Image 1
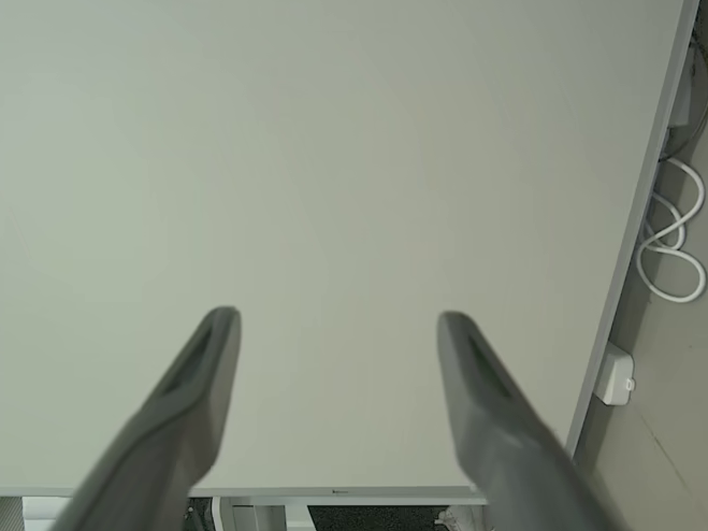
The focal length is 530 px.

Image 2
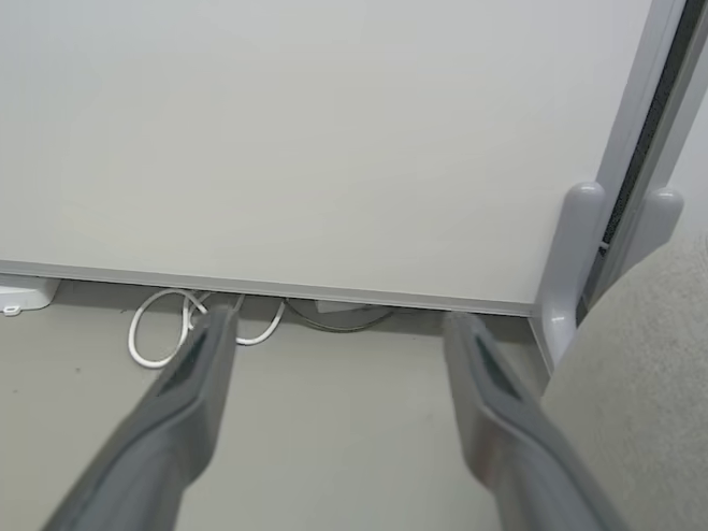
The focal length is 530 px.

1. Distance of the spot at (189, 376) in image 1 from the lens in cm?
8.6
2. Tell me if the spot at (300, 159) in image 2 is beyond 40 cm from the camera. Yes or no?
Yes
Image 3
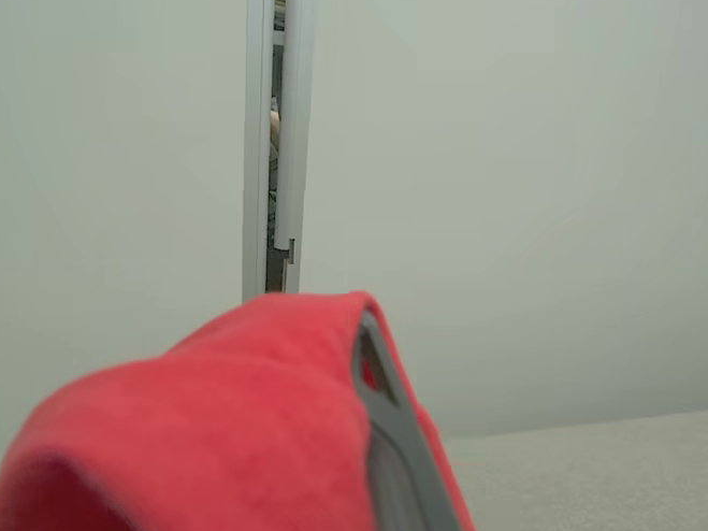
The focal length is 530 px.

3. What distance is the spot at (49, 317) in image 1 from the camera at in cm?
78.8
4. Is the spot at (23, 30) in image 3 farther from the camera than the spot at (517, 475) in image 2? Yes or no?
Yes
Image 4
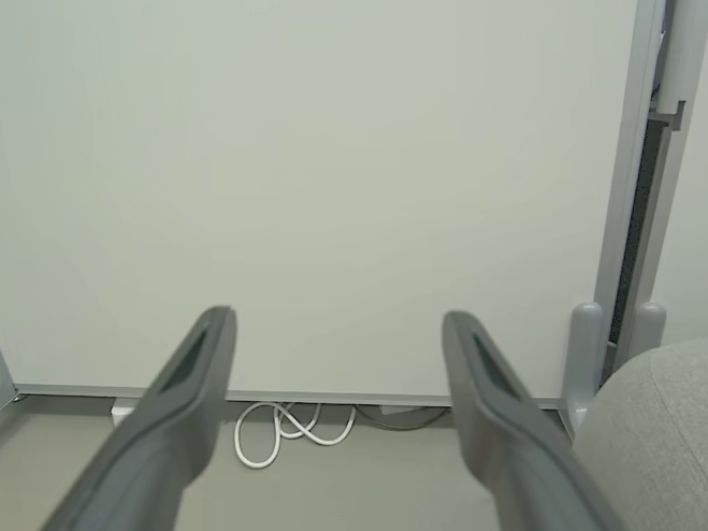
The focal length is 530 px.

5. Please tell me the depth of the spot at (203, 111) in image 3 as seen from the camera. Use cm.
61.3
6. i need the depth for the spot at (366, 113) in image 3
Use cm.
67.5
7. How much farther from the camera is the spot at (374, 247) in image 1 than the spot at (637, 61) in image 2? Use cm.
27.1
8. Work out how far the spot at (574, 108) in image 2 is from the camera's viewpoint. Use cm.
52.2
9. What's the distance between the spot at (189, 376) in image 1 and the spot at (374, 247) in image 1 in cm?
68.2
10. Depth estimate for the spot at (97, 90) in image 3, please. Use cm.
57.0
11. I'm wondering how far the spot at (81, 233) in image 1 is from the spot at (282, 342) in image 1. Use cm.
33.1
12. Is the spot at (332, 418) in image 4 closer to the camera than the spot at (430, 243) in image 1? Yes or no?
No
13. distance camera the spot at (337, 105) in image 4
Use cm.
65.5
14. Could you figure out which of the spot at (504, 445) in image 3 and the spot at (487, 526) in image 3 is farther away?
spot at (504, 445) in image 3
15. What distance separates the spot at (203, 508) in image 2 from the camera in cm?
48.3
